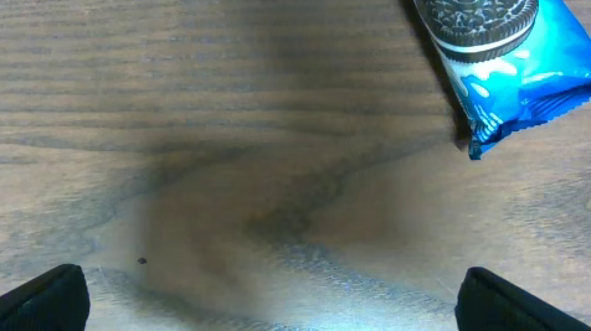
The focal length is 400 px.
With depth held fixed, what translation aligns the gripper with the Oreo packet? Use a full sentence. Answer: To center the Oreo packet on the tool axis, the gripper moves 8.4 cm right and 3.8 cm up.
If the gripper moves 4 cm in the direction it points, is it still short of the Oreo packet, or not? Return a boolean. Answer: True
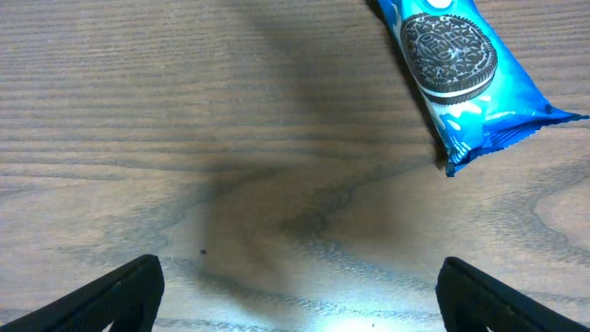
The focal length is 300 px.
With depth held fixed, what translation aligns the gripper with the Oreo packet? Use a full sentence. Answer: To center the Oreo packet on the tool axis, the gripper moves 8.4 cm right and 3.9 cm up.
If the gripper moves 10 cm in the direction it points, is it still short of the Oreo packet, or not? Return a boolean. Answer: False
